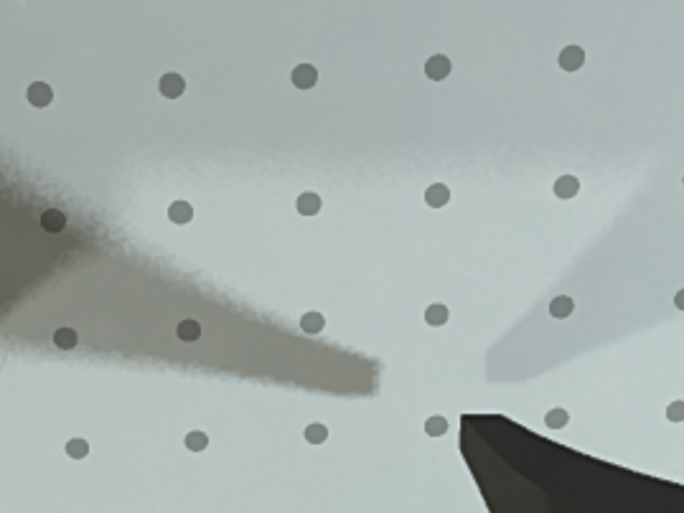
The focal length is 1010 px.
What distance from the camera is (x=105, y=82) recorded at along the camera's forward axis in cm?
15.1

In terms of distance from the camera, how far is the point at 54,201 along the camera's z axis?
0.156 meters

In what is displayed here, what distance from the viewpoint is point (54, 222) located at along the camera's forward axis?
157 millimetres

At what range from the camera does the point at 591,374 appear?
0.593 ft

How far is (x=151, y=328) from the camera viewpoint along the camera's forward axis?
0.165 metres

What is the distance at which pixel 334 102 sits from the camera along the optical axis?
0.519ft
